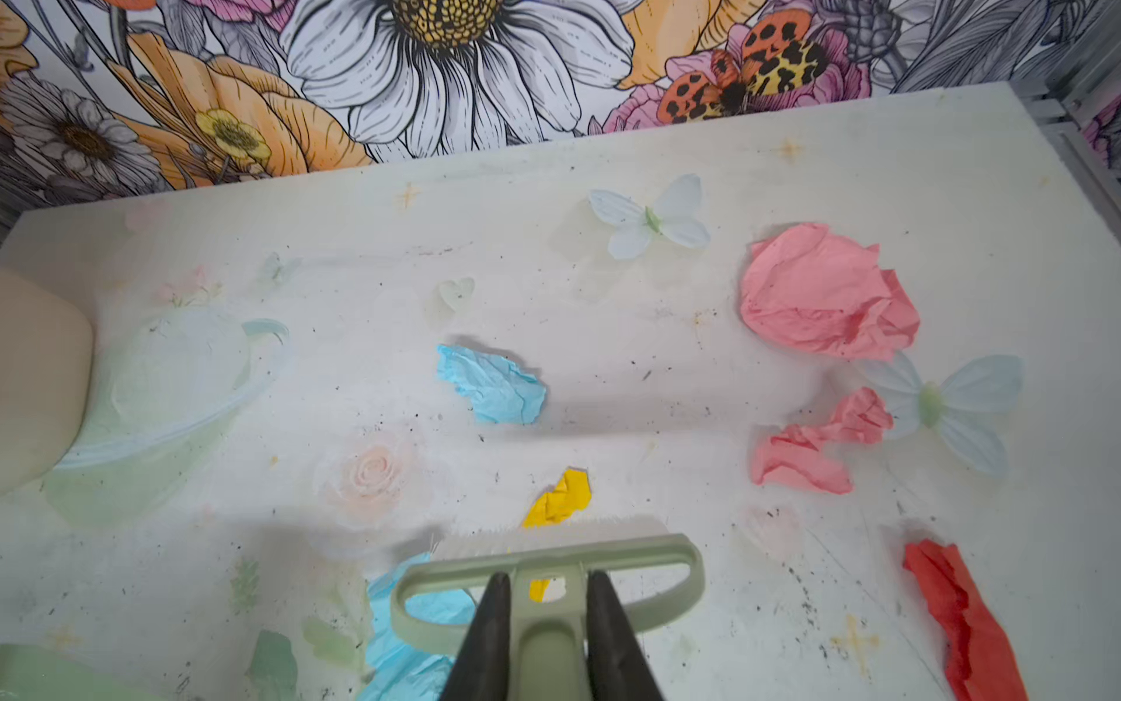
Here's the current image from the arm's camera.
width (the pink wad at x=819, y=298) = 3.1 in
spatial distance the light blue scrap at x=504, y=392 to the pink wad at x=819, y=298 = 9.1 in
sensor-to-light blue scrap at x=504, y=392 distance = 11.6 in
